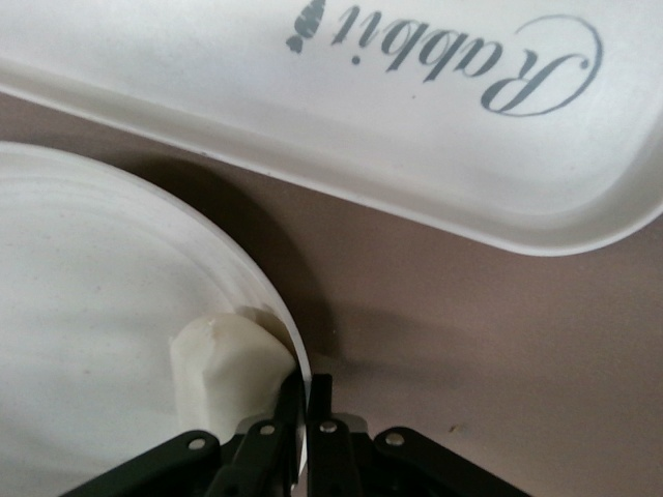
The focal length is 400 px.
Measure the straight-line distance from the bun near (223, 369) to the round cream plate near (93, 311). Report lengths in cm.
6.7 centimeters
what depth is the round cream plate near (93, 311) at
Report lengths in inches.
6.5 inches
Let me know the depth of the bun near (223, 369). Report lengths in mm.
143 millimeters
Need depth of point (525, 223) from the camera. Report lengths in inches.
4.9 inches
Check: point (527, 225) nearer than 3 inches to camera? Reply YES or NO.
NO
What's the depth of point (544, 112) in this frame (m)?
0.115 meters
